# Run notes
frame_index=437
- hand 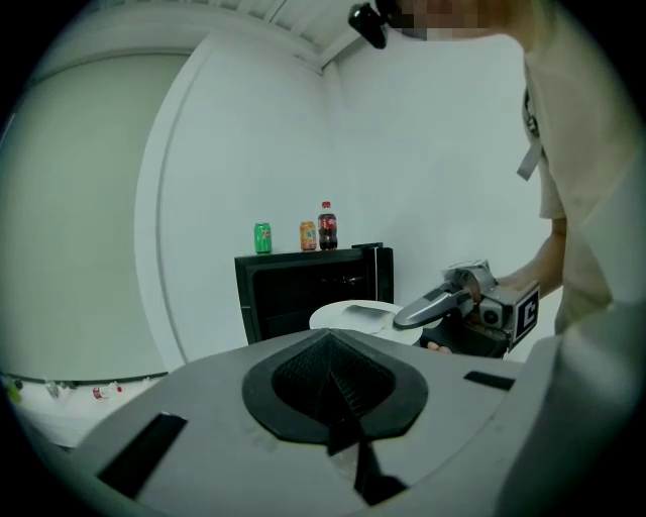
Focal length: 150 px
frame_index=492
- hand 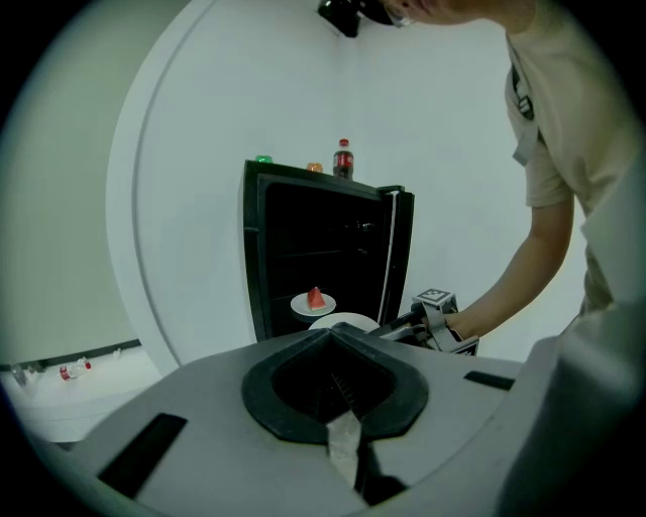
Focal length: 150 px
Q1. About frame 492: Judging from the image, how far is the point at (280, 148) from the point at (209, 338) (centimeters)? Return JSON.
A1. {"answer_cm": 84.5}

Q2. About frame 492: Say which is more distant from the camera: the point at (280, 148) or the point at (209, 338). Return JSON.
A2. {"answer": "point at (280, 148)"}

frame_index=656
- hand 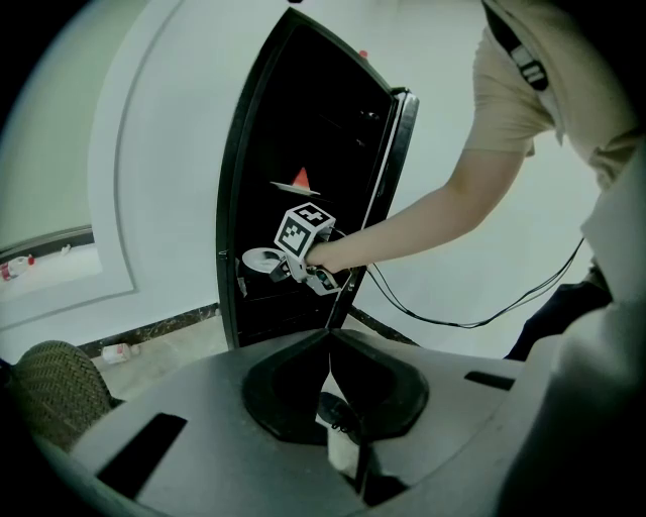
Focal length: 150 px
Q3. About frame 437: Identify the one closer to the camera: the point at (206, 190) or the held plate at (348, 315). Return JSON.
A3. {"answer": "held plate at (348, 315)"}

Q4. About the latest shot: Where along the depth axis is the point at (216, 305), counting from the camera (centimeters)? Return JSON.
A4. {"answer_cm": 64.5}

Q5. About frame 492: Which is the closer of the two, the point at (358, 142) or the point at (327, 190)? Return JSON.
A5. {"answer": "point at (327, 190)"}

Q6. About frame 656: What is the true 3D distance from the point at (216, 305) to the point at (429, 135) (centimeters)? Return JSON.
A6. {"answer_cm": 133.0}

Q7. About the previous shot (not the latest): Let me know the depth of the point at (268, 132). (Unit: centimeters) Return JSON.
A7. {"answer_cm": 50.7}

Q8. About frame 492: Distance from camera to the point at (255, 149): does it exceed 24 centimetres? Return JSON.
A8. {"answer": true}

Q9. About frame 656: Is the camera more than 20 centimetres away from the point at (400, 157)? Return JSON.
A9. {"answer": true}

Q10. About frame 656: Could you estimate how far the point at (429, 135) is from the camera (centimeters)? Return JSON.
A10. {"answer_cm": 52.8}

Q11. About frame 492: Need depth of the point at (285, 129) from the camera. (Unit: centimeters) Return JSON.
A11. {"answer_cm": 54.9}

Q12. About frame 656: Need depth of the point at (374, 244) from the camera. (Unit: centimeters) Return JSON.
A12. {"answer_cm": 21.9}

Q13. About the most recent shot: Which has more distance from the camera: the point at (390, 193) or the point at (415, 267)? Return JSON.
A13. {"answer": "point at (415, 267)"}

